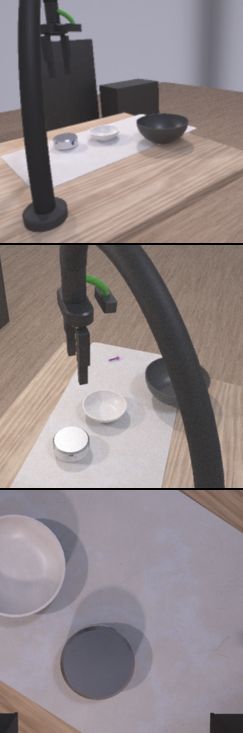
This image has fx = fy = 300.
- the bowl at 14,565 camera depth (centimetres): 35.3
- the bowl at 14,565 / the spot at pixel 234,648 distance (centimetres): 28.8
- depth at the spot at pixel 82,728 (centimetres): 37.5
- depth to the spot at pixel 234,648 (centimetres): 39.0
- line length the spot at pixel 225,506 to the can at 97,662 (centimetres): 24.3
